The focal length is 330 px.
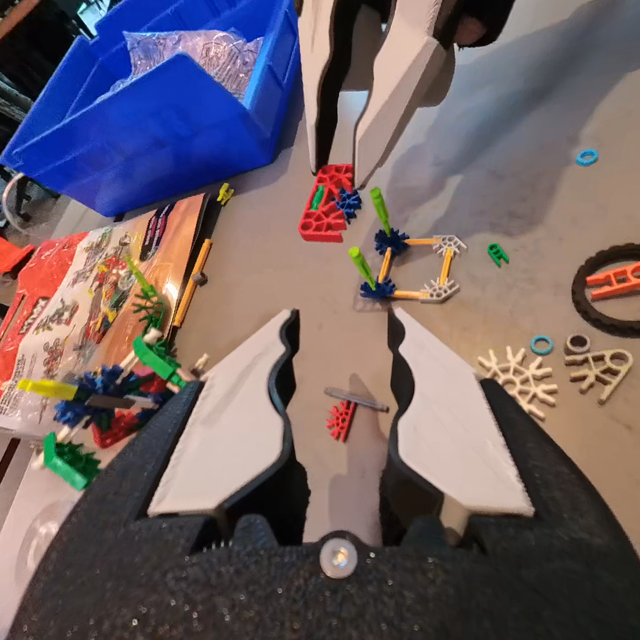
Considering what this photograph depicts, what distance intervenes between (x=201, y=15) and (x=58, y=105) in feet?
0.650

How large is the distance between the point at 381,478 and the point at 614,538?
12.0cm

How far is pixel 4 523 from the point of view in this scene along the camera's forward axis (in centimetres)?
28.7

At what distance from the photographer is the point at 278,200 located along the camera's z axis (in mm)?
304

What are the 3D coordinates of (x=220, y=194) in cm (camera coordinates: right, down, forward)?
(-9.2, -11.7, 33.8)

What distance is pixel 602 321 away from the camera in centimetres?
13.8

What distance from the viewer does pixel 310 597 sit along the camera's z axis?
4.4 cm

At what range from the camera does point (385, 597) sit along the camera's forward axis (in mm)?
43

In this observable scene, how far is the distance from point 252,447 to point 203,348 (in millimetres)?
209

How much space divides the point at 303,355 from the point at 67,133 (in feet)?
1.011

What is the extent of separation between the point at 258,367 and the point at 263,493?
0.130 ft

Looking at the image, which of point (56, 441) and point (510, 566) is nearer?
point (510, 566)

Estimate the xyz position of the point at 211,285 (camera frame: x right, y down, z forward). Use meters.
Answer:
(-0.091, -0.027, 0.298)

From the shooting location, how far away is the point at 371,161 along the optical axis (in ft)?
0.541

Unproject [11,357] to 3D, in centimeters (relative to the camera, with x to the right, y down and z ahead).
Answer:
(-34.6, 4.7, 40.3)

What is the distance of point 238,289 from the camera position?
27.8cm

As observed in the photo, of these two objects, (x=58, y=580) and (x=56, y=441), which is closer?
(x=58, y=580)

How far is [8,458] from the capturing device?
0.337 metres

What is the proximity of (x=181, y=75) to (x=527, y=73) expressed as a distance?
242mm

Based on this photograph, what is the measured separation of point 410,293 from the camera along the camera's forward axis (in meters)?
0.193
